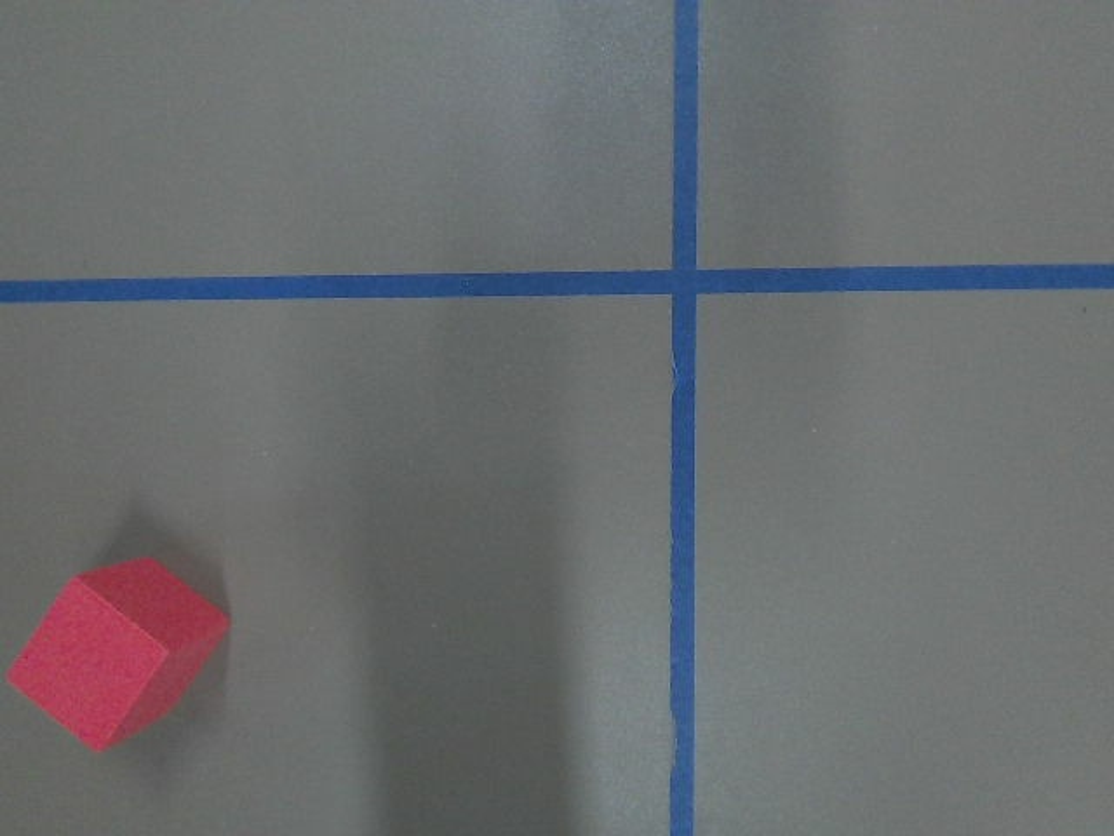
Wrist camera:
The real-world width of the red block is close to 6.7 cm.
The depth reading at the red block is 30.9 cm.
